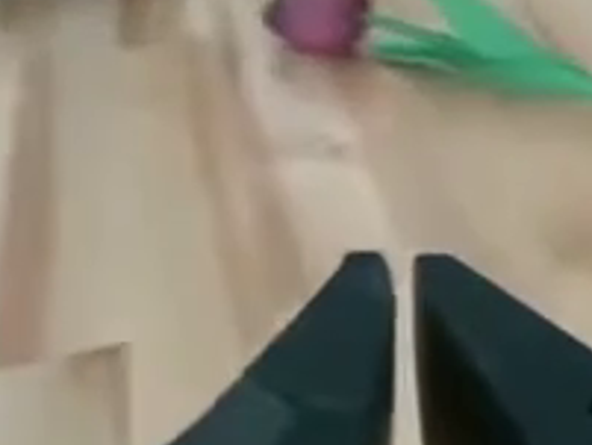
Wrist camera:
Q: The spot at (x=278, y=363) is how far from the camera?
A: 7.8 cm.
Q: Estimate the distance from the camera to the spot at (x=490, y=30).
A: 36.1 cm.
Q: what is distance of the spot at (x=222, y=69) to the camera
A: 40.5 cm.
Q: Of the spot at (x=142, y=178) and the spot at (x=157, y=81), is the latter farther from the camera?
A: Yes.
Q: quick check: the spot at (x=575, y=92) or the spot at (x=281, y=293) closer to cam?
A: The spot at (x=281, y=293).
